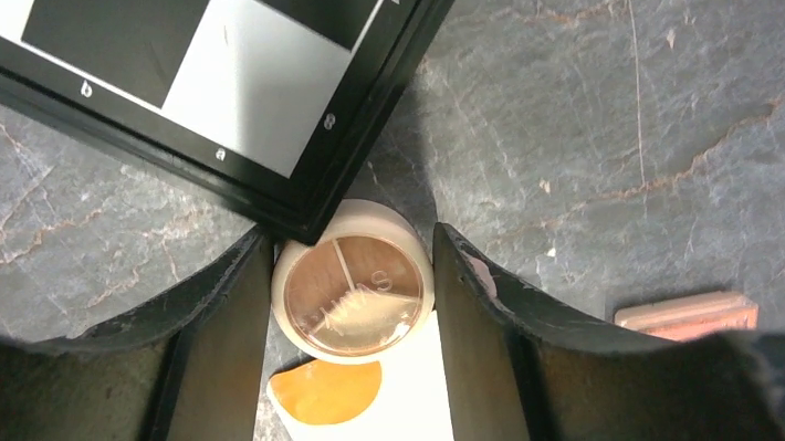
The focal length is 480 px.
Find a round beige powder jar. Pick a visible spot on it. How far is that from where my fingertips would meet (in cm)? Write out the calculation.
Where the fingertips would meet: pixel (352, 237), depth ≈ 14.9 cm
Round beige powder jar: pixel (353, 283), depth ≈ 13.3 cm
Forward = object depth - fingertip depth = 13.3 - 14.9 = -1.6 cm
Right of the fingertips ≈ 0.0 cm
Down from the fingertips ≈ 1.1 cm
Total distance = √(forward² + right² + down²) = √((-1.6)² + 0.0² + 1.1²) = 1.9 cm
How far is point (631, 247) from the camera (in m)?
0.16
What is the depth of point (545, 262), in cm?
16.2
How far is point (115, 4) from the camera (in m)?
0.11
